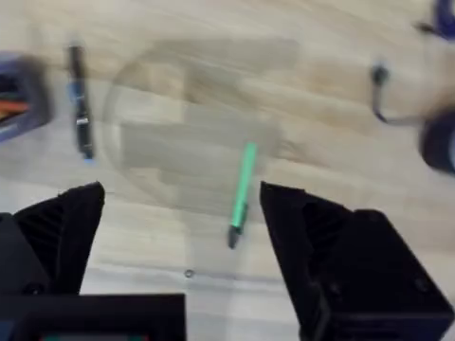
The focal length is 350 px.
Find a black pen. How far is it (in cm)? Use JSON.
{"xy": [75, 50], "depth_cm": 38.7}
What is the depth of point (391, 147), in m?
0.46
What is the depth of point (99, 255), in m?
0.45
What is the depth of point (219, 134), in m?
0.43
